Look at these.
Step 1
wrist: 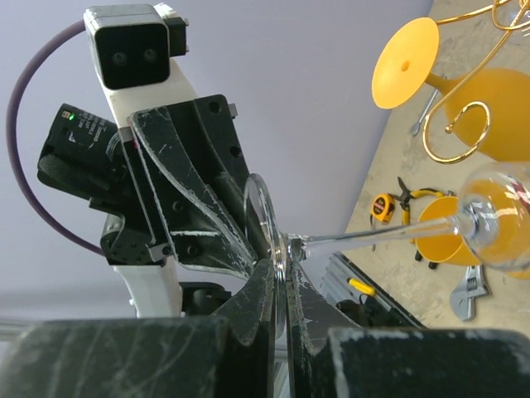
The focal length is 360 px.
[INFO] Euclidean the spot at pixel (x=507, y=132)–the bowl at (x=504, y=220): 18.6 centimeters.
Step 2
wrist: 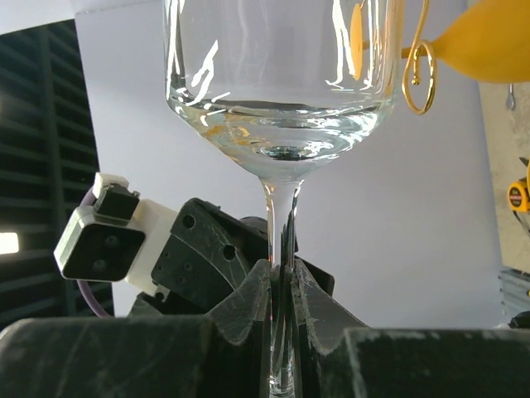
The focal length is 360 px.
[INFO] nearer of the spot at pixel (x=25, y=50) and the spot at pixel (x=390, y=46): The spot at pixel (x=390, y=46).
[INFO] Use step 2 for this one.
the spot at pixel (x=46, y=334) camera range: 3.5 centimeters.
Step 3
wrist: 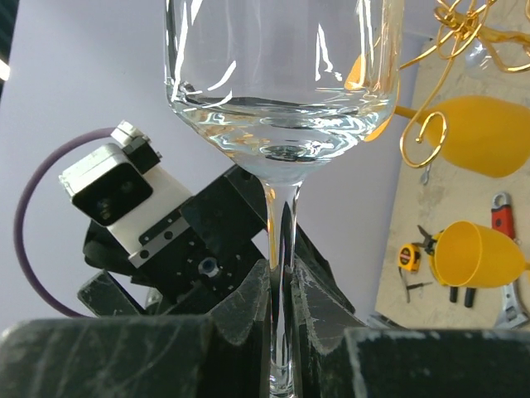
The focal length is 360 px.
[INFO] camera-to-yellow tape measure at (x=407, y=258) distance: 78.4 centimeters.
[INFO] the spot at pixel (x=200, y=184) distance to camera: 84.2 centimeters.
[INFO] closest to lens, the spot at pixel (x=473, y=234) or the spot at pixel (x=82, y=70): The spot at pixel (x=473, y=234).
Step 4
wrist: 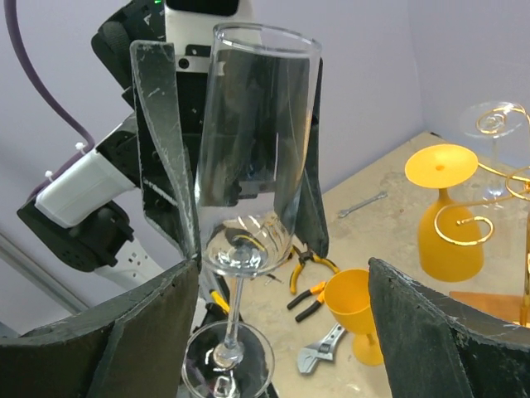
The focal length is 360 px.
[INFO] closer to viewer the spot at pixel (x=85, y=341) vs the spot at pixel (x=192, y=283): The spot at pixel (x=85, y=341).
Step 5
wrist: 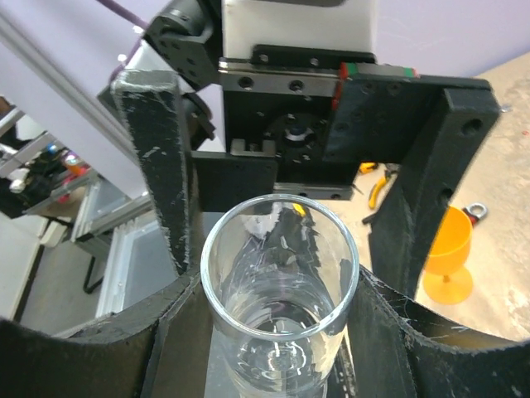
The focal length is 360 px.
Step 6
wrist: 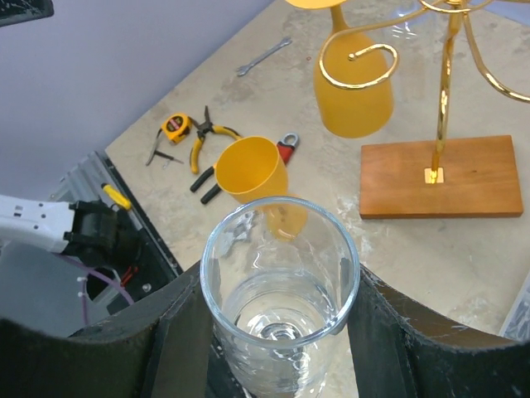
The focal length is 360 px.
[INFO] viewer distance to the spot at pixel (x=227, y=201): 64.1 centimeters.
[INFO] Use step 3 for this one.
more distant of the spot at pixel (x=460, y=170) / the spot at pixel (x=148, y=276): The spot at pixel (x=460, y=170).
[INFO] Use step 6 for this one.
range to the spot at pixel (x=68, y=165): 81.3 centimeters.
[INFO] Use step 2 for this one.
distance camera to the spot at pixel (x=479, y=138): 79.2 centimeters.
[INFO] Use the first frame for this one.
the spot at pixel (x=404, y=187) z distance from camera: 75.0 centimeters.
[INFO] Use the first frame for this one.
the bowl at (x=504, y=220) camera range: 17.2 centimeters.
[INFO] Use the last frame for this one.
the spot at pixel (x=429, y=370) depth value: 6.0 centimeters.
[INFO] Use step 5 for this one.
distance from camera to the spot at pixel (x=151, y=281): 91.2 centimeters.
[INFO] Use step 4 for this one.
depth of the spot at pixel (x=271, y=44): 14.7 centimeters.
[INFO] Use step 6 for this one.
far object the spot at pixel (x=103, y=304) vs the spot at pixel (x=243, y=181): The spot at pixel (x=103, y=304).
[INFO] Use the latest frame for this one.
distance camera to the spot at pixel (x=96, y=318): 63.8 centimeters.
